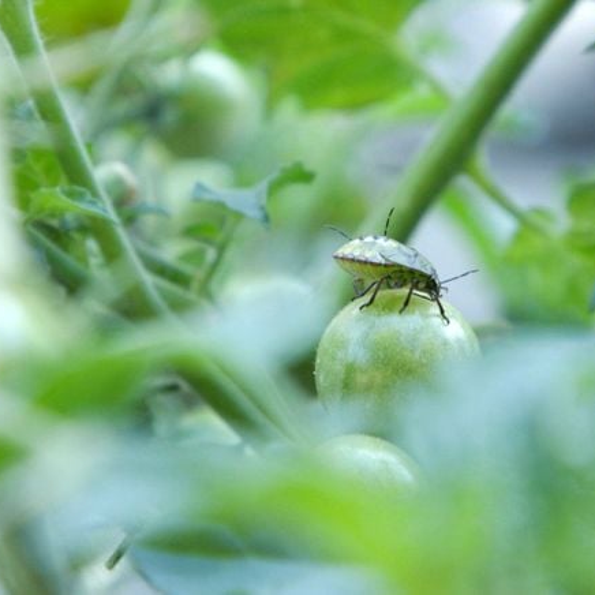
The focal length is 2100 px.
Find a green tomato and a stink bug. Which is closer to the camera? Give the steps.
Green tomato: at (388, 348), depth ≈ 25.3 cm
Stink bug: at (390, 268), depth ≈ 27.9 cm
Compare the depths: 25.3 < 27.9
Closer: green tomato
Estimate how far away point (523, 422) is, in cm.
18.7
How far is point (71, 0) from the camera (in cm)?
37.9
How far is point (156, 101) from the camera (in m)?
0.383
